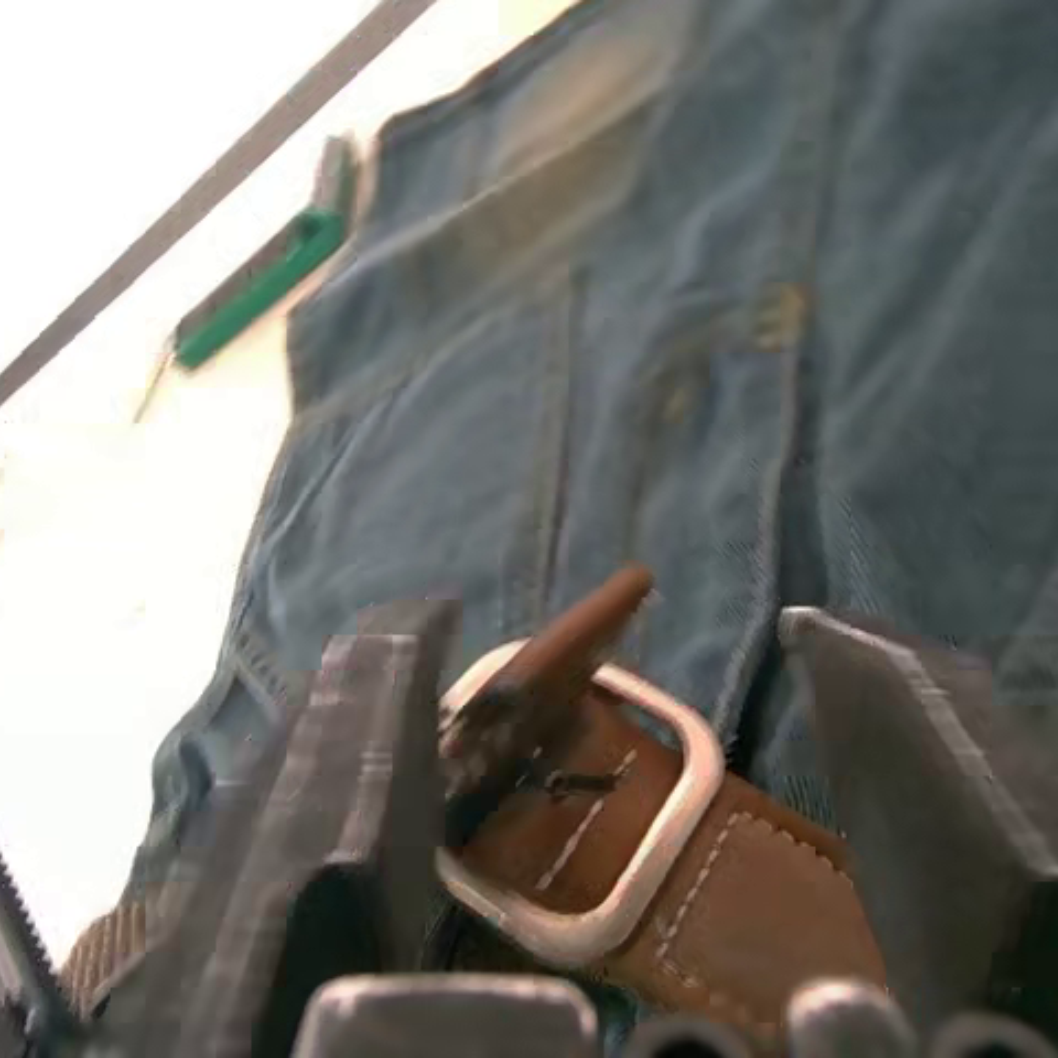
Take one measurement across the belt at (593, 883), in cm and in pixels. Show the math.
Actual size ≈ 4.3 cm
Edge pixels: (480, 967), (738, 778)
Size in the image = sqrt((738 - 480)^2 + (967 - 778)^2) = 320 px
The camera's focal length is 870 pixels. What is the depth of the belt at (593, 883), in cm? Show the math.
Distance = focal length * actual size / size in the image = 870 * 4.3 / 320 = 11.7 cm
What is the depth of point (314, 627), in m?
0.28
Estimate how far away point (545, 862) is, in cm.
11.6
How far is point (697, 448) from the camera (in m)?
0.20
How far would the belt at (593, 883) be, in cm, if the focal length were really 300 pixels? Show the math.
Distance = focal length * actual size / size in the image = 300 * 4.3 / 320 = 4.0 cm
